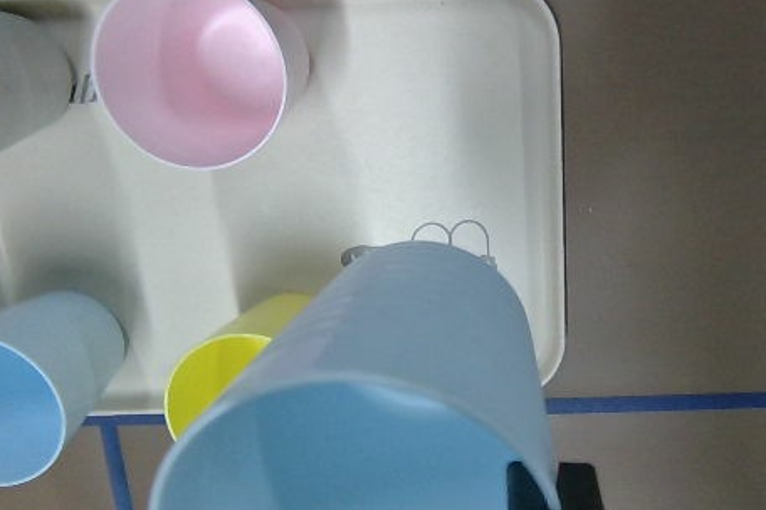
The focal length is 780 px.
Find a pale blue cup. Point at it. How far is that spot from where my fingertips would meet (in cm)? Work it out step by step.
Where the fingertips would meet: at (561, 508), depth ≈ 16.0 cm
Pale blue cup: at (39, 361), depth ≈ 34.4 cm
Ahead = object depth − fingertip depth = 34.4 − 16.0 = 18.4 cm
Right of the fingertips ≈ -21.7 cm
Down from the fingertips ≈ 0.1 cm
Straight-line distance = √(ahead² + right² + down²) = √(18.4² + (-21.7)² + 0.1²) = 28.5 cm
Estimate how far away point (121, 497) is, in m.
0.455
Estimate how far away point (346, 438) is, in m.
0.195
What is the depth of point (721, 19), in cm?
38.2
